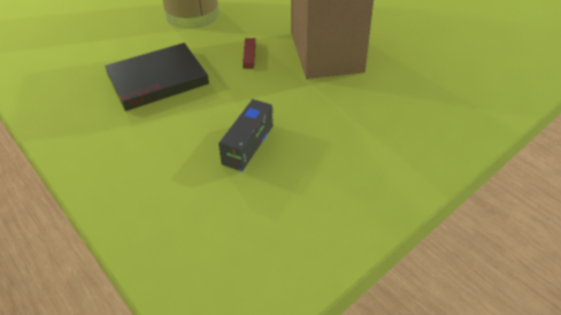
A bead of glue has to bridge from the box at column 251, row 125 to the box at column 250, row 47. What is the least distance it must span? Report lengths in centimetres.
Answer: around 9 centimetres
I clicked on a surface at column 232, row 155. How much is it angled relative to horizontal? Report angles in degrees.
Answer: around 90°
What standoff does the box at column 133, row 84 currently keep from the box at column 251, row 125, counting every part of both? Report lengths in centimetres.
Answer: around 8 centimetres
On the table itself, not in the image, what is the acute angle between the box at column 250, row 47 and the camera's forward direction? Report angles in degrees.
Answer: around 1°
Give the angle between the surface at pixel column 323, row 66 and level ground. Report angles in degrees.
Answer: around 90°
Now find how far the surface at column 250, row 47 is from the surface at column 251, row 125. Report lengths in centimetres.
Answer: around 16 centimetres
